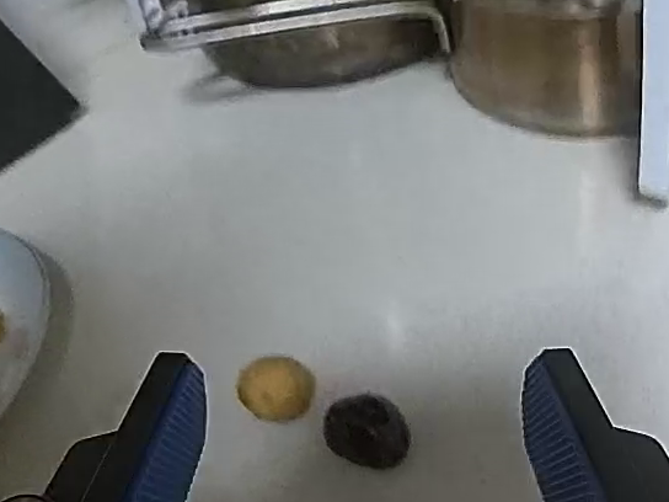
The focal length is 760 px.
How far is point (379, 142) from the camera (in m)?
0.413
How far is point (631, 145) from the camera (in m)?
0.374
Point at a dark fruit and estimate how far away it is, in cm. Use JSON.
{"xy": [367, 430], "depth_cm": 24.1}
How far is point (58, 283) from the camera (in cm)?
36.1
